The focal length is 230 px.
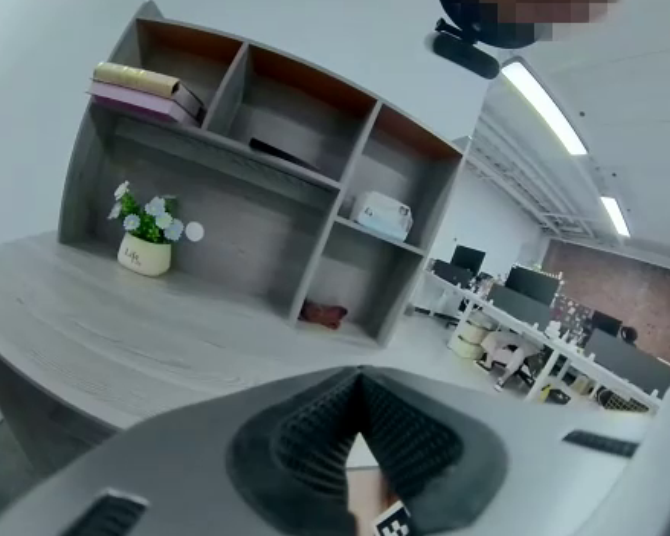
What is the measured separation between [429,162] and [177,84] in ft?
2.025

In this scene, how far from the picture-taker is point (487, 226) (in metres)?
3.468

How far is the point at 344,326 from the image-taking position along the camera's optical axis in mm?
616

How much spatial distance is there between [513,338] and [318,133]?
9.171 ft

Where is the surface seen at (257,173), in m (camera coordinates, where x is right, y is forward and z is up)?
(-0.185, 0.506, 0.220)

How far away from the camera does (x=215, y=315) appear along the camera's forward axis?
1.430ft

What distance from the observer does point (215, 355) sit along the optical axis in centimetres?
33.4

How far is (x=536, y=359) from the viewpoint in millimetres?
1830

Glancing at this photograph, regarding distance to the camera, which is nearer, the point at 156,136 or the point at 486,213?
the point at 156,136

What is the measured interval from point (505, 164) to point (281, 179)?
3.728 m

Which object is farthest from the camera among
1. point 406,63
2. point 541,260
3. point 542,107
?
point 541,260

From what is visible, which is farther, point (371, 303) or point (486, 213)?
point (486, 213)

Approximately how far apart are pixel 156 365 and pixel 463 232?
400.4cm

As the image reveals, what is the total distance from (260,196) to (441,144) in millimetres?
454

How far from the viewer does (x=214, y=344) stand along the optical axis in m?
0.356

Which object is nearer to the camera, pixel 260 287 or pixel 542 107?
pixel 260 287

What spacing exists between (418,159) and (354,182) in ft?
0.652

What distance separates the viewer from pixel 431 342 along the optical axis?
2.533 m

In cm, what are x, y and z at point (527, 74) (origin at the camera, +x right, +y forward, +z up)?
(121.7, 89.8, 125.3)

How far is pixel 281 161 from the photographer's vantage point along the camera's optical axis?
406mm

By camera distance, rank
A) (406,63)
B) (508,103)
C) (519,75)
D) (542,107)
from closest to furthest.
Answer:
(406,63) → (519,75) → (542,107) → (508,103)

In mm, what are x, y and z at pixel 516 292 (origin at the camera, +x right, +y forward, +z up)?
(1823, 1921, -267)

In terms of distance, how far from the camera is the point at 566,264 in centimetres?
331.9
